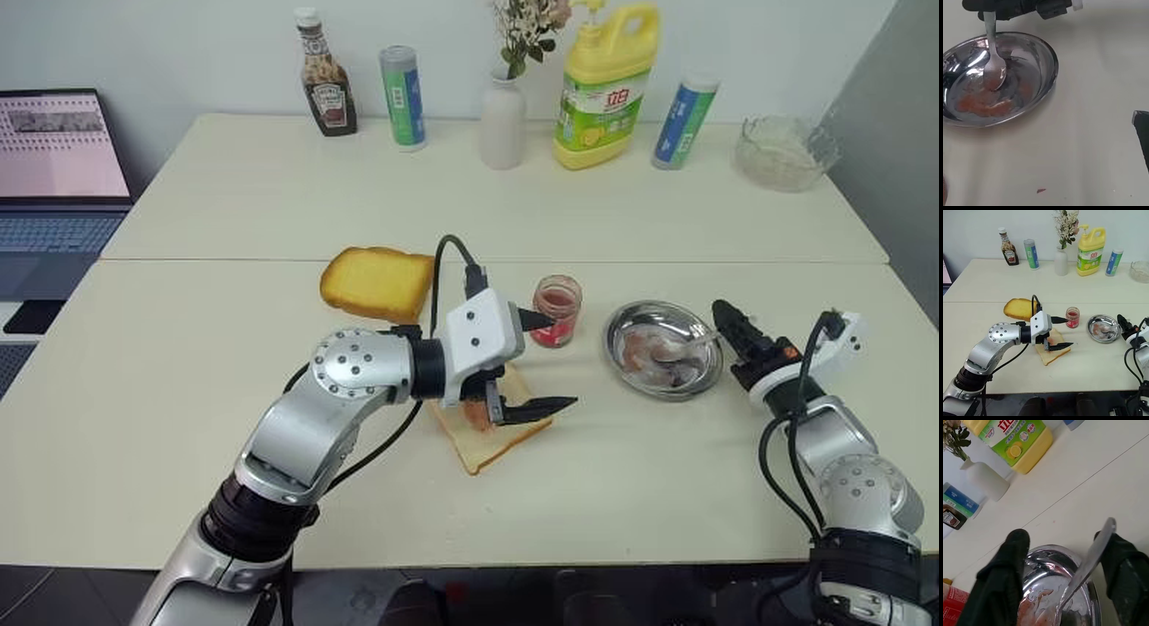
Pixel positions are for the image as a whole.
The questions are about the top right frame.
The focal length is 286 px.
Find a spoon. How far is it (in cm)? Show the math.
Location: (993, 61)
Edges: (995, 13), (995, 90)
Span in pixels = 90 - 13 = 77 px
Real span ≈ 7.7 cm
Distance from the camera = focal length · real span / span in pixels = 286 · 7.7 / 77 = 28.6 cm
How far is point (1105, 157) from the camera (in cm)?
21.5
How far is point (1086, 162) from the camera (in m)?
0.215
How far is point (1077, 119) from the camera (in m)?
0.246
